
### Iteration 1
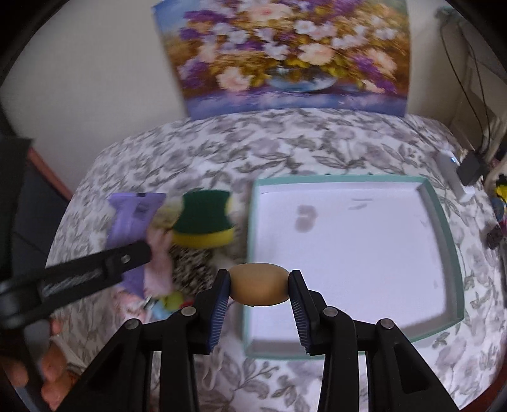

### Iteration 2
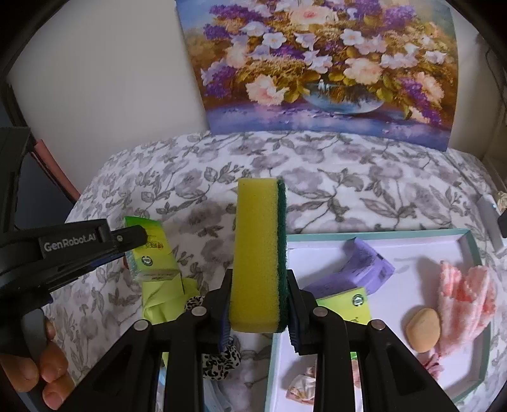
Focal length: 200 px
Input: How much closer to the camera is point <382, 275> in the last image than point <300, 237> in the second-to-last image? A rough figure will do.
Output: 9cm.
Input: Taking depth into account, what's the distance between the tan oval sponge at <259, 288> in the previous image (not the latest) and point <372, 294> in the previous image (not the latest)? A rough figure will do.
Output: About 18cm.
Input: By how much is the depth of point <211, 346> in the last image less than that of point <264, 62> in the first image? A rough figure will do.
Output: 27cm.
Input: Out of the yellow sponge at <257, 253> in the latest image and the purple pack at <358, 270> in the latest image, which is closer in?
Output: The yellow sponge.
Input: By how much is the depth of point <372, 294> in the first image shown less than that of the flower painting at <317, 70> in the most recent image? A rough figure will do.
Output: 8cm.
